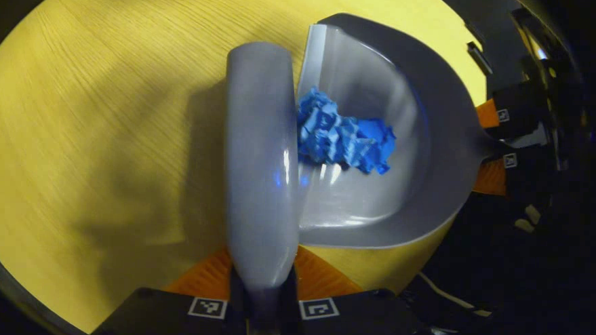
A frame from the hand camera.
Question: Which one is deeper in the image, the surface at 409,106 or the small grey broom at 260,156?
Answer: surface at 409,106

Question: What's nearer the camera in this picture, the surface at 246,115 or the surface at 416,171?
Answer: surface at 246,115

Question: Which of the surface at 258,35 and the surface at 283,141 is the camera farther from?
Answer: surface at 258,35

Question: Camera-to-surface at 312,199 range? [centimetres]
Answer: 17.2

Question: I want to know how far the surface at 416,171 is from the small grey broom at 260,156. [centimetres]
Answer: 16.8

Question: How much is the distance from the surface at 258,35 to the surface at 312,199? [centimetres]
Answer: 17.1

